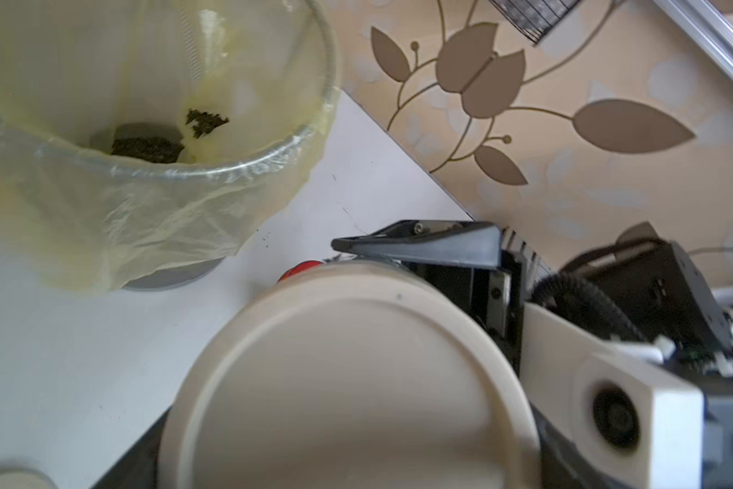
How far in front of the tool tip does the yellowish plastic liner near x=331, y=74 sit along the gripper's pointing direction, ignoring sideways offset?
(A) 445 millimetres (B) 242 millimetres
B
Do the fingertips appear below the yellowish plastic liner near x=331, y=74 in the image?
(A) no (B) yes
B
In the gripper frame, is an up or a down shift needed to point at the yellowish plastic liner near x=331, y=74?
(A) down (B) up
B
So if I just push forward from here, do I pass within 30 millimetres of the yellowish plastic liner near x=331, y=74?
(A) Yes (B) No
B
